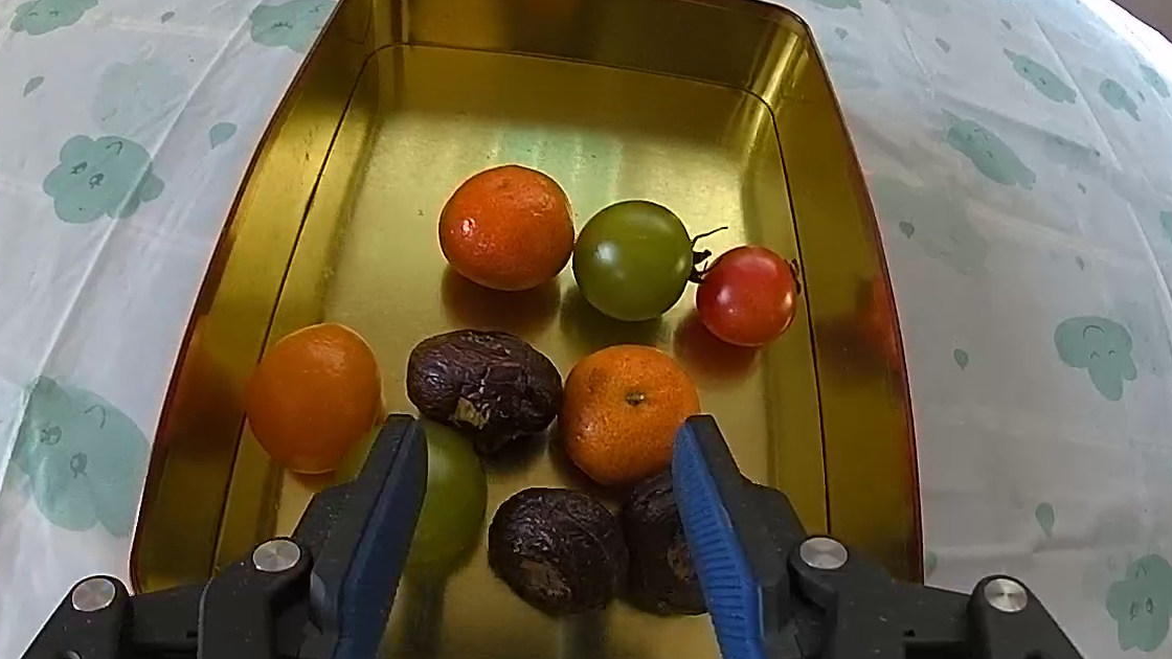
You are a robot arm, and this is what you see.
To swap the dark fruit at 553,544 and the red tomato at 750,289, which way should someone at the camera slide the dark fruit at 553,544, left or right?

right

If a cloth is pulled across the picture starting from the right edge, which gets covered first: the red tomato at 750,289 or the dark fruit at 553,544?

the red tomato

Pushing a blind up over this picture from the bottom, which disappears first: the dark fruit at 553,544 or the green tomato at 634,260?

the dark fruit

